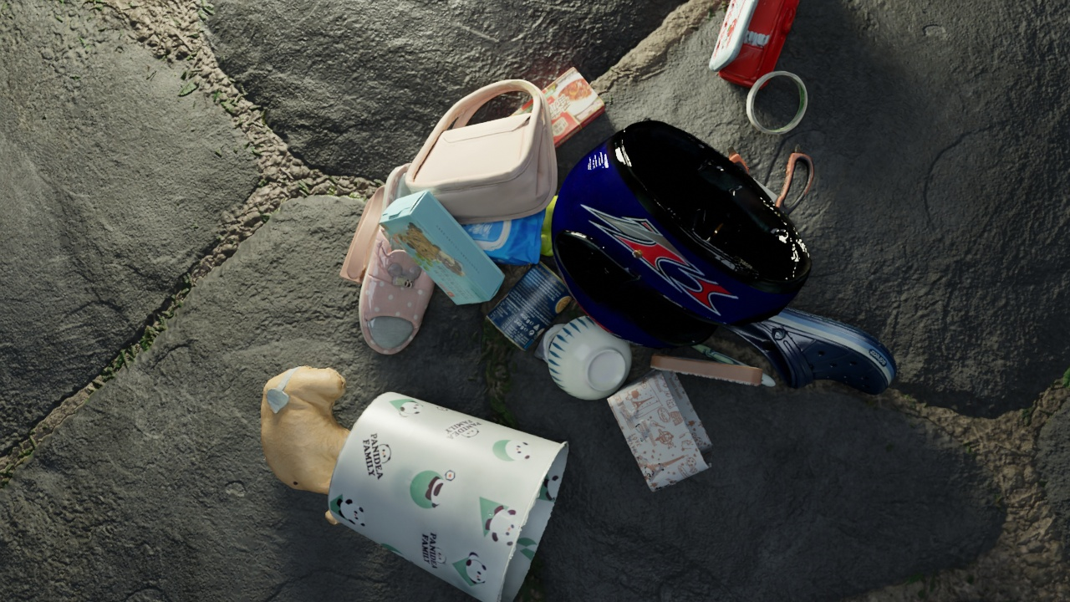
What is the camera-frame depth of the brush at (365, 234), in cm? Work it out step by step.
Edges: (381, 185), (350, 281)
Real size parallel to the image plane ≈ 14.5 cm
Size in pixels = √((381 − 350)² + (281 − 185)²) = 101 px
Focal length ≈ 770 px
Depth = focal length × real size ÷ size in pixels = 770 × 14.5 ÷ 101 = 110.5 cm
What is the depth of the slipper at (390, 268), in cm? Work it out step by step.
Edges: (408, 165), (367, 343)
Real size parallel to the image plane ≈ 25.8 cm
Size in pixels = √((408 − 367)² + (343 − 165)²) = 183 px
Depth = focal length × real size ÷ size in pixels = 770 × 25.8 ÷ 183 = 108.6 cm
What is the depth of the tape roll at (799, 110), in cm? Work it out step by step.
Edges: (776, 70), (776, 135)
Real size parallel to the image plane ≈ 9.0 cm
Size in pixels = 135 − 70 = 65 px
Depth = focal length × real size ÷ size in pixels = 770 × 9.0 ÷ 65 = 106.6 cm
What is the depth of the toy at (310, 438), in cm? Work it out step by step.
Edges: (304, 366), (304, 491)
Real size parallel to the image plane ≈ 17.8 cm
Size in pixels = 491 − 366 = 125 px
Depth = focal length × real size ÷ size in pixels = 770 × 17.8 ÷ 125 = 109.6 cm
